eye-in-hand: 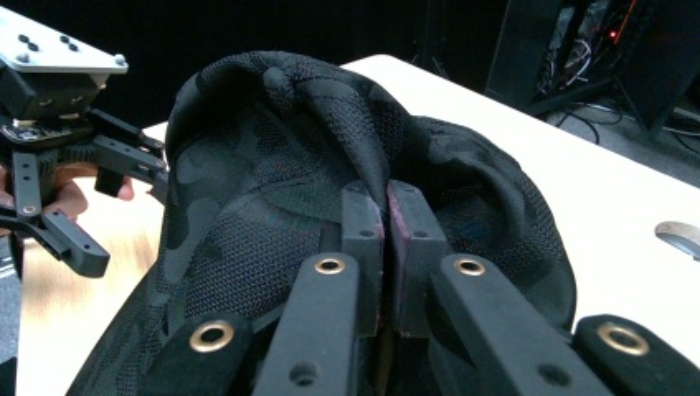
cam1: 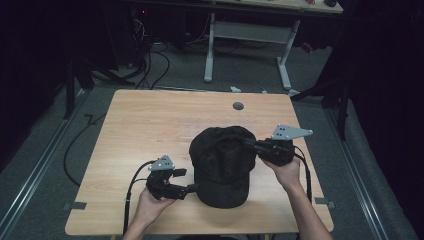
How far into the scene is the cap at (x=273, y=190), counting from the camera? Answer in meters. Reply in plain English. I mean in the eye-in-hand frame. The camera is separated from the cap at (x=273, y=190) by 0.100 metres.
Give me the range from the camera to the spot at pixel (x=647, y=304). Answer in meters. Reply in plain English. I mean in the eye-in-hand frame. The distance from the camera to the spot at pixel (x=647, y=304) comes out to 0.284 metres.
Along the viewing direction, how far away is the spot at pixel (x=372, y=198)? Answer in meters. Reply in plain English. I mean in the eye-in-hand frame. The camera depth at the spot at pixel (x=372, y=198) is 0.097 metres.
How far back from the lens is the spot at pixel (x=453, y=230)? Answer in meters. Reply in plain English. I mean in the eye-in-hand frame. The spot at pixel (x=453, y=230) is at a depth of 0.105 metres.
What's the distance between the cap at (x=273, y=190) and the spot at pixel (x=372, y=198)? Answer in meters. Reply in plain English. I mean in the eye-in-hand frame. From the cap at (x=273, y=190) to the spot at pixel (x=372, y=198) it is 0.028 metres.
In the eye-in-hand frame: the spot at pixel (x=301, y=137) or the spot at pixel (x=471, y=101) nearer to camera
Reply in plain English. Comparing how far the spot at pixel (x=301, y=137) and the spot at pixel (x=471, y=101) are from the camera, the nearer is the spot at pixel (x=301, y=137).
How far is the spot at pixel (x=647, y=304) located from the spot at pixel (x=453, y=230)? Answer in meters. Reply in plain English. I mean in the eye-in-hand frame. A straight line from the spot at pixel (x=647, y=304) to the spot at pixel (x=453, y=230) would be 0.285 metres long.
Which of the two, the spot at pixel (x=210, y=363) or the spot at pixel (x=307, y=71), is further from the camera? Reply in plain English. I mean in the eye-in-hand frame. Of the spot at pixel (x=210, y=363) and the spot at pixel (x=307, y=71), the camera is farther from the spot at pixel (x=307, y=71).
